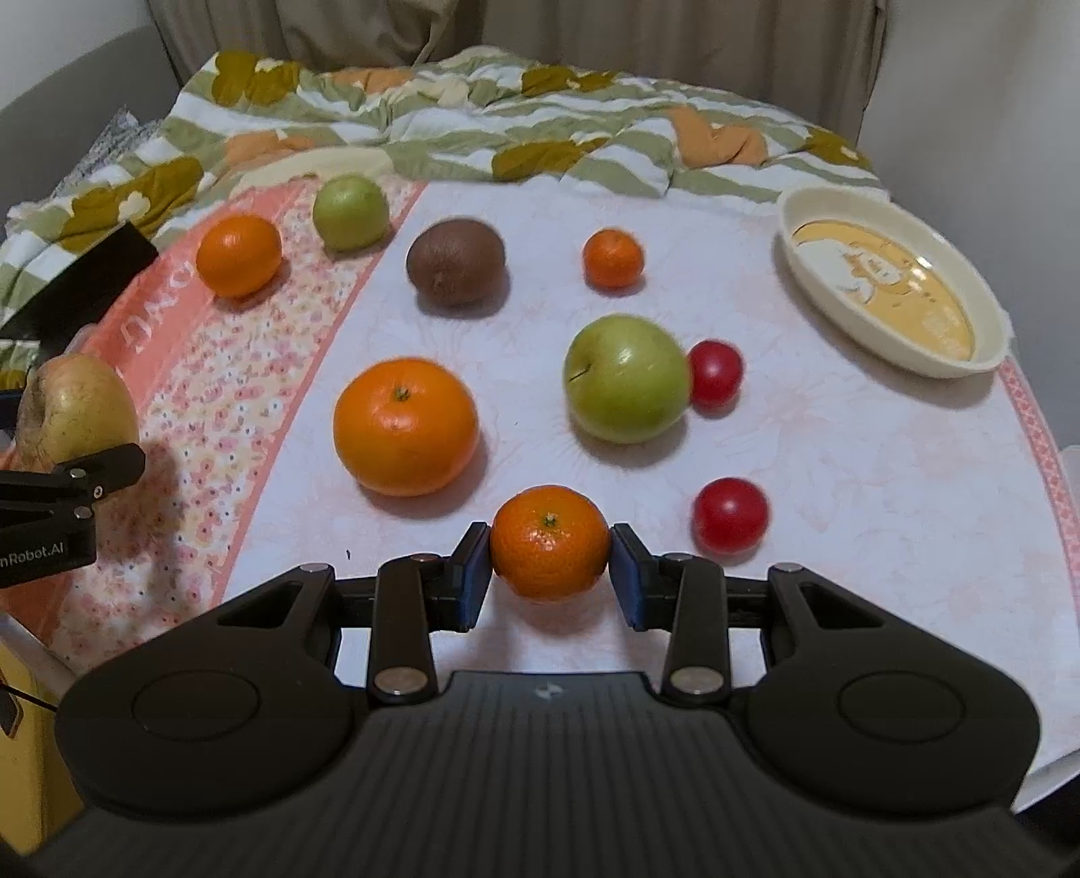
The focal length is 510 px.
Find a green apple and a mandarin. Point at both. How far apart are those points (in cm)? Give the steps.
Green apple: pixel (624, 370), depth ~ 19.5 cm
Mandarin: pixel (549, 535), depth ~ 12.6 cm
Gap across the image ~ 5.7 cm
Depth gap = 19.5 - 12.6 = 6.9 cm
Straight-line distance = sqrt(gap across the image**2 + depth gap**2) = sqrt(5.7**2 + 6.9**2) = 8.9 cm
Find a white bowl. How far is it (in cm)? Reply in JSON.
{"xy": [815, 202], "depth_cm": 32.9}
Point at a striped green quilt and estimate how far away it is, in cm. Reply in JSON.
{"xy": [463, 120], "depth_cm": 79.4}
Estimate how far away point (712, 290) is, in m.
0.291
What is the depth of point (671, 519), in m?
0.204
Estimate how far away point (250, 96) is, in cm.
77.9
